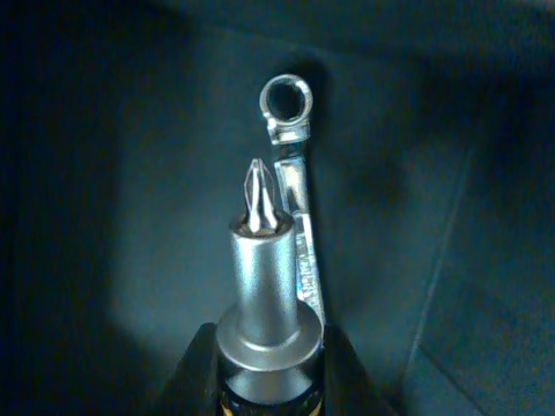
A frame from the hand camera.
**Question:** what is distance between the screwdriver at [264, 277] and the surface at [56, 395]
[centimeters] Tell me briefly.
**Answer:** Approximately 14.4 centimetres.

**Question:** I want the depth gap: how far behind the screwdriver at [264, 277] is the surface at [204, 161] (centimeters)? Tell me briefly.
**Answer:** I'd say 7.5 centimetres.

**Question:** I want the one farther from the camera, the surface at [256, 235] or the surface at [554, 322]. Tell me briefly.
**Answer:** The surface at [554, 322], I'd say.

**Question:** Report the depth value at the surface at [121, 301]. [centimeters] Tell me briefly.
**Answer:** The surface at [121, 301] sits about 15.4 centimetres away.

**Question:** how far between the surface at [121, 301] and the surface at [187, 210]
[centimeters] Tell me briefly.
**Answer:** About 4.7 centimetres.

